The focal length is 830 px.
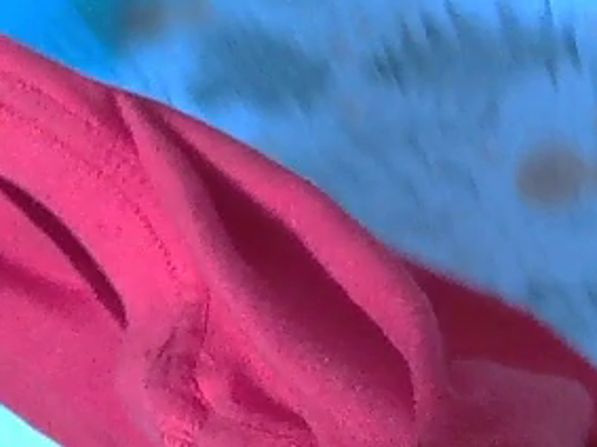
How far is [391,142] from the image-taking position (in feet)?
1.805

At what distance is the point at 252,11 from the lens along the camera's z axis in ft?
2.152

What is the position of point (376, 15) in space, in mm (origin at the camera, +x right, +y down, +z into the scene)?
(59, -156, 608)

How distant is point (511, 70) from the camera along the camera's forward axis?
541 millimetres

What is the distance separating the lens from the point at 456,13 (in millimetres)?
582

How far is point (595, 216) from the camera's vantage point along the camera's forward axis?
47.2cm

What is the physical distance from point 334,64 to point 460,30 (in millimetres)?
95

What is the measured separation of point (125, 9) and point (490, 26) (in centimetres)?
31.6

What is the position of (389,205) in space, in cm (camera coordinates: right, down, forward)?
(5.9, -1.2, 52.9)

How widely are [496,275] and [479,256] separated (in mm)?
16

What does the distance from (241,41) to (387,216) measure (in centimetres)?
20.8

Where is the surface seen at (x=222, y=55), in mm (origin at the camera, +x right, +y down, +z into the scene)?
(-57, -130, 644)

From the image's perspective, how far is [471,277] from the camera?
1.590 feet

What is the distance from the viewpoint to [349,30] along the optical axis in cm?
61.1

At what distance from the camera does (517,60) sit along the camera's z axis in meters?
0.544

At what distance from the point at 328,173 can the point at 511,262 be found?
0.469 ft

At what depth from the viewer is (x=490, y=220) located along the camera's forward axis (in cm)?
49.8
